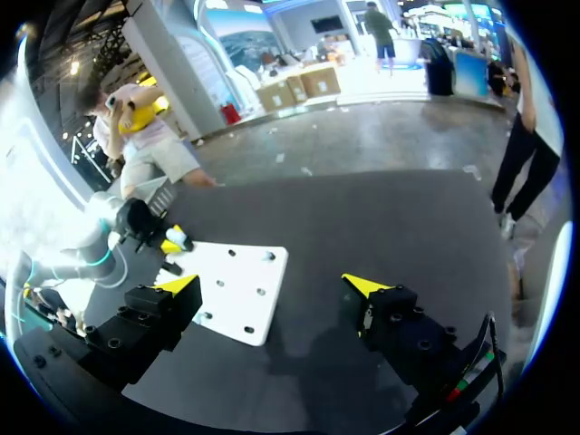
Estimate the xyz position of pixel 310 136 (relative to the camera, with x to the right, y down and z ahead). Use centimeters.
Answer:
(36.2, -85.1, 204.6)

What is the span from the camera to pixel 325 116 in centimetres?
228.8

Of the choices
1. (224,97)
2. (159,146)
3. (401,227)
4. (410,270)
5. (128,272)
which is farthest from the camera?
(224,97)

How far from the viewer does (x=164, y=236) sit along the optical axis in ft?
1.290

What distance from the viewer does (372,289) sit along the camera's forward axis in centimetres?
8.2

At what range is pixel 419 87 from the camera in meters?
1.794

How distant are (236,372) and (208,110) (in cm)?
372.5

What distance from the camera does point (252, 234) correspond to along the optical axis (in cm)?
35.9

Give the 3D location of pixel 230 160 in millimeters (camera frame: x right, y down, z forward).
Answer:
(-624, -660, 2401)

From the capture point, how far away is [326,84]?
95.98 inches

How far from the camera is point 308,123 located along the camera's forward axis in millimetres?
2300

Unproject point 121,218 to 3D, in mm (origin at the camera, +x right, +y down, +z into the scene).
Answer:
(-357, 17, 331)

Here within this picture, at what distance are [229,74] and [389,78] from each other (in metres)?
2.915

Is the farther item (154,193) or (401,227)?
(154,193)

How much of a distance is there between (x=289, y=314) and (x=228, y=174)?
6.864 feet

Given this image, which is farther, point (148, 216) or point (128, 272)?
point (128, 272)

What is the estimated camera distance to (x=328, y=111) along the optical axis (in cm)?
237.6

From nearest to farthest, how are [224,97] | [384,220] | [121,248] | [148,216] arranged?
[384,220] → [148,216] → [121,248] → [224,97]

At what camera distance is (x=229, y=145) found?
279.9 centimetres

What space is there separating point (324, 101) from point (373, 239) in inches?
110.87

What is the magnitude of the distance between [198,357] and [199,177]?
1078 millimetres

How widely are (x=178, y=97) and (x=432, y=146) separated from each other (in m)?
3.946

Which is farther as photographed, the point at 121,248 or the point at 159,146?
the point at 159,146
